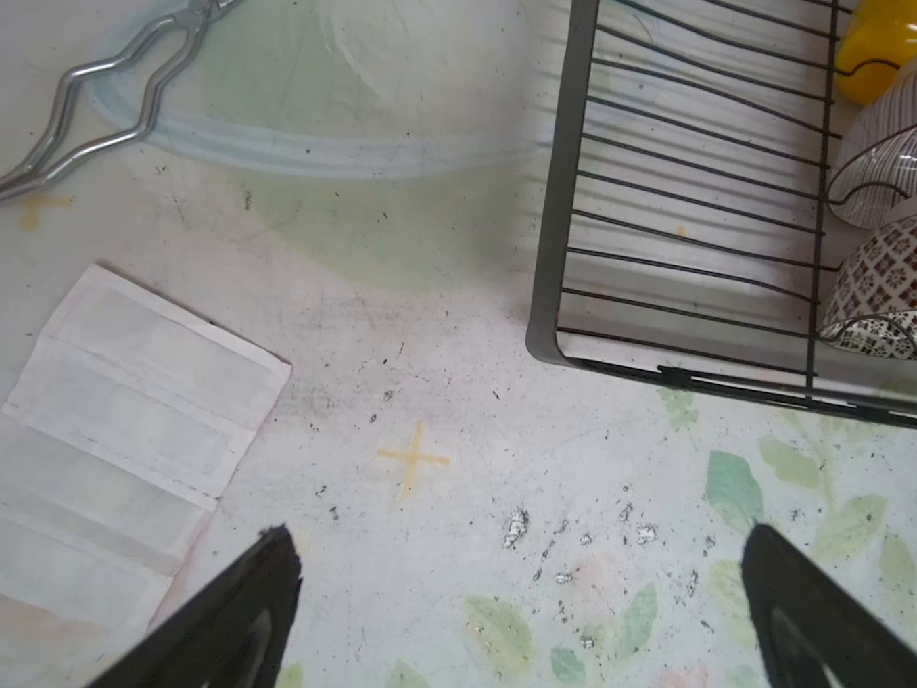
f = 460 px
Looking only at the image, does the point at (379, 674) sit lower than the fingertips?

Yes.

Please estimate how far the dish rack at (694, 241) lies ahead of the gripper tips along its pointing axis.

17.7 centimeters.

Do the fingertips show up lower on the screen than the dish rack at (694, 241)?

Yes.

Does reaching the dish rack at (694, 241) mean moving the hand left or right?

Right.

